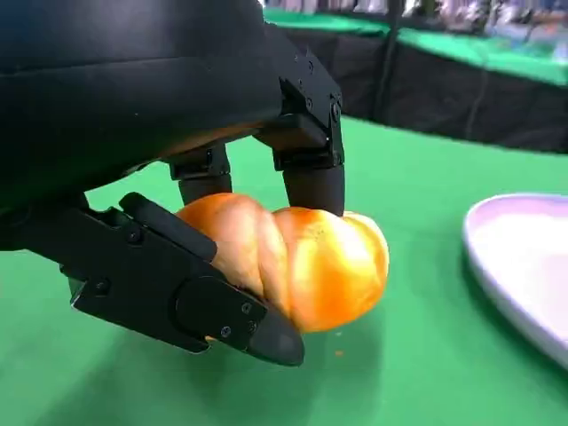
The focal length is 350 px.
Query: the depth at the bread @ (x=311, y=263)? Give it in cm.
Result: 12.5 centimeters
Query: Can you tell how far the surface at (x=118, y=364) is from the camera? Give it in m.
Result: 0.156 meters
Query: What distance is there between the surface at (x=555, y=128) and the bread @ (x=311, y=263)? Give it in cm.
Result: 98.5 centimeters
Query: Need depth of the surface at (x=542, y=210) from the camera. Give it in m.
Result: 0.281 meters
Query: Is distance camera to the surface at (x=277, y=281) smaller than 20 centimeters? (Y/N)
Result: Y
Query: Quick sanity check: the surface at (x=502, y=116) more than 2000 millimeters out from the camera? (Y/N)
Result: N
